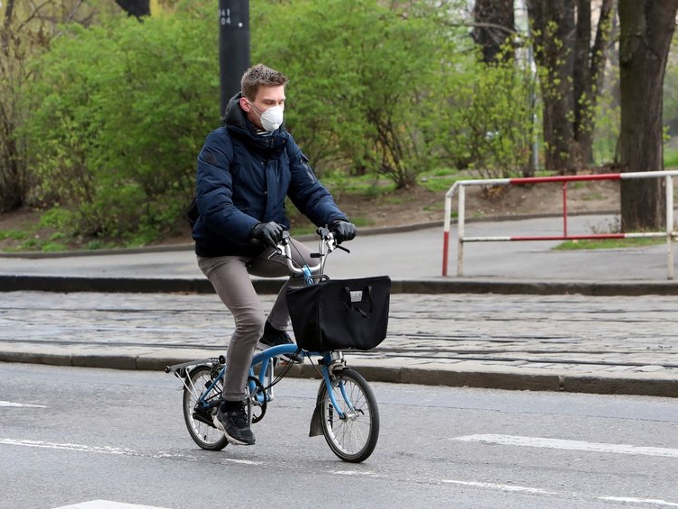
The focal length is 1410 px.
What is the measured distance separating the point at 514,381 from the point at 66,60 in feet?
65.1

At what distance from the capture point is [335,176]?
2691 centimetres

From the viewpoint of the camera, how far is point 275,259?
6.74 metres

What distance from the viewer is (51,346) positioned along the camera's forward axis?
12.1 metres

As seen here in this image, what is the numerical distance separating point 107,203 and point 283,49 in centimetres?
419

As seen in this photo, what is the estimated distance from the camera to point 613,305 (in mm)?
13176

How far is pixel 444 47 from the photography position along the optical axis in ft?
86.4

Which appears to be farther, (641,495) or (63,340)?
(63,340)

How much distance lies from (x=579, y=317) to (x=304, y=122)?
506 inches

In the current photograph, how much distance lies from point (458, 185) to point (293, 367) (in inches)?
229

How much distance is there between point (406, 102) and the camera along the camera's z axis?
1029 inches

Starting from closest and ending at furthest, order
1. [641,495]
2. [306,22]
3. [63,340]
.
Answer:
[641,495]
[63,340]
[306,22]

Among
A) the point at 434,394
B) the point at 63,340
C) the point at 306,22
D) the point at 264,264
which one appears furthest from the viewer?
the point at 306,22

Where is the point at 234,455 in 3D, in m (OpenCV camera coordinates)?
(-0.53, 1.02, 7.16)

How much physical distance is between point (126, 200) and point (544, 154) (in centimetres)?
1123

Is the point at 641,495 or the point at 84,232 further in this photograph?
the point at 84,232

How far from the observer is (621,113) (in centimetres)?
1870

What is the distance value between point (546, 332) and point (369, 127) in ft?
48.0

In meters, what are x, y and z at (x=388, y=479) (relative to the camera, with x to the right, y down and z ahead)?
(0.22, 1.00, 6.28)

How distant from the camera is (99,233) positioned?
25851 millimetres

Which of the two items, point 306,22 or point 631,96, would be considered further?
point 306,22

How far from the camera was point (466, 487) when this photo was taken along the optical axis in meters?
6.06

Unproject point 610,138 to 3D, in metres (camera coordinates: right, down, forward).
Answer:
(7.93, -3.40, 41.21)
